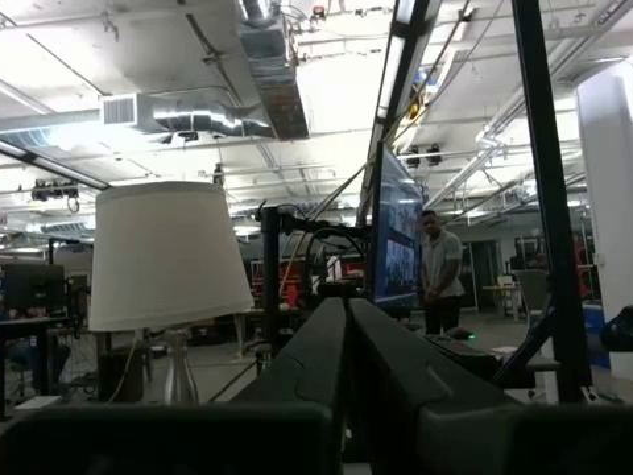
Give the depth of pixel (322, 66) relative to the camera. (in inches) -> 139.4 inches
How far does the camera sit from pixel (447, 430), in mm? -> 50 millimetres
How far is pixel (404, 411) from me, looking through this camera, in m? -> 0.063 metres
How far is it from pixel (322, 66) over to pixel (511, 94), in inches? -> 71.2 inches
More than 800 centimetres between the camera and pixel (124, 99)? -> no
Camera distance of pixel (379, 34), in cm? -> 331.6 centimetres
